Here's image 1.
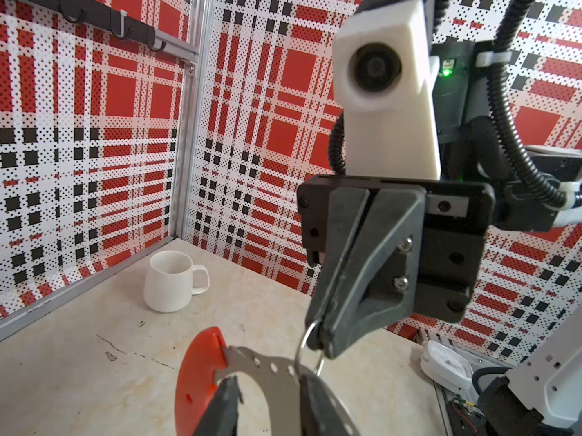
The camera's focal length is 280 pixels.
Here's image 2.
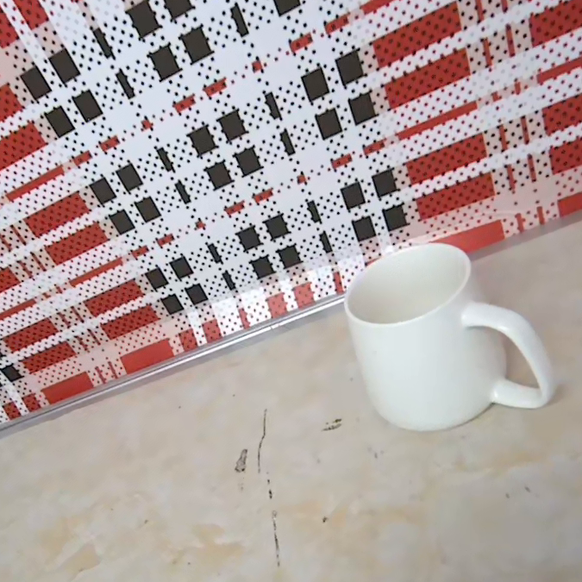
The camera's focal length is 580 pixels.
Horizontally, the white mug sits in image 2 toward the right.
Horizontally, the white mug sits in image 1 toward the left.
